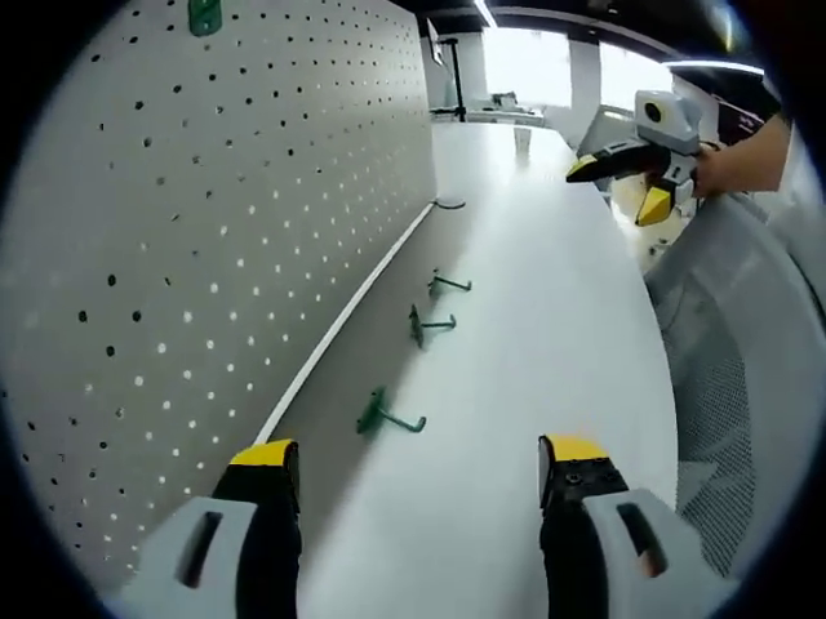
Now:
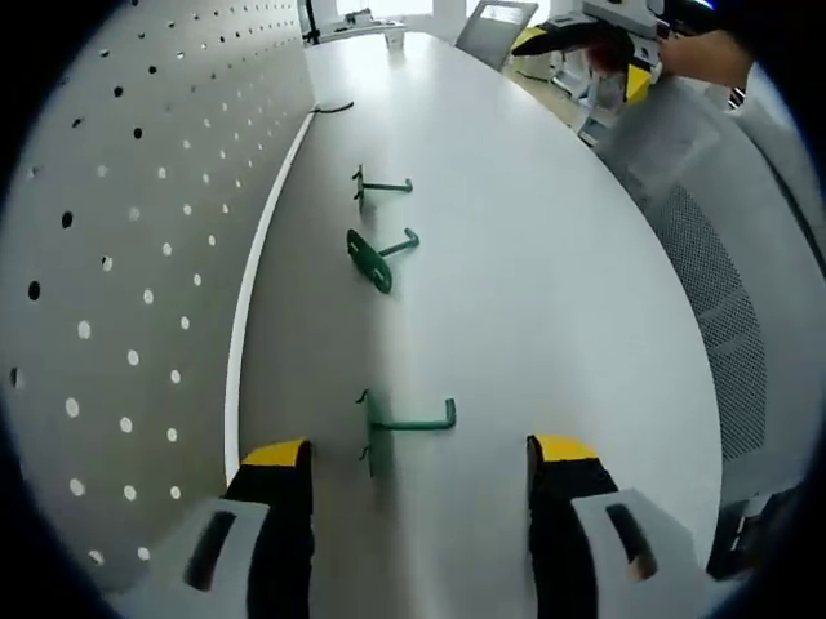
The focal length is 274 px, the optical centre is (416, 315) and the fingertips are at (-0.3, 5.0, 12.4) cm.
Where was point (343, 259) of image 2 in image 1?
[405, 321]
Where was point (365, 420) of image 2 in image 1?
[373, 406]
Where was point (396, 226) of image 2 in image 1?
[447, 312]
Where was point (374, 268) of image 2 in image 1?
[418, 331]
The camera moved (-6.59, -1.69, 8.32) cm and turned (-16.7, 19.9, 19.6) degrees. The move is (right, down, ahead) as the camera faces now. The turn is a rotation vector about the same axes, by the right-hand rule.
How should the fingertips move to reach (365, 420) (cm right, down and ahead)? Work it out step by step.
Match in image 1: (373, 406)
Lens distortion: small
Without the rotation = (373, 406) rotated by (16.7, -19.9, -19.6) degrees = (296, 355)
Disparity in x = 296 − 365 = -69 px
Pixels from centre = 296 − 416 = -120 px
Depth = (focal length × move right − pixels from centre × move ahead) / disparity = (274 × (-6.59) − (-120) × 8.32) / (-69) = (-1805.66 − (-998.4)) / (-69) = -807.26 / (-69) = 11.7 cm
Right of the camera ≈ -2.3 cm
Down from the camera ≈ 4.8 cm
From the fingertips = (right, down, depth) − fingertips = (-2.3, 4.8, 11.7) − (-0.3, 5.0, 12.4) = (-2.0, -0.2, -0.7) cm
Is that point where the fingertips would close? maybe
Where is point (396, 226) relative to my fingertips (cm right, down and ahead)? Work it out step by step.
Match in image 1: (447, 312)
Lens distortion: small
Without the rotation = (447, 312) rotated by (16.7, -19.9, -19.6) degrees = (333, 235)
Disparity in x = 333 − 396 = -63 px
Pixels from centre = 333 − 416 = -83 px
Depth = (focal length × move right − pixels from centre × move ahead) / disparity = (274 × (-6.59) − (-83) × 8.32) / (-63) = (-1805.66 − (-690.56)) / (-63) = -1115.1 / (-63) = 17.7 cm
Right of the camera ≈ -1.3 cm
Down from the camera ≈ -6.0 cm
From the fingertips = (right, down, depth) − fingertips = (-1.3, -6.0, 17.7) − (-0.3, 5.0, 12.4) = (-1.0, -11.0, 5.3) cm
Is that point where the fingertips would close? no
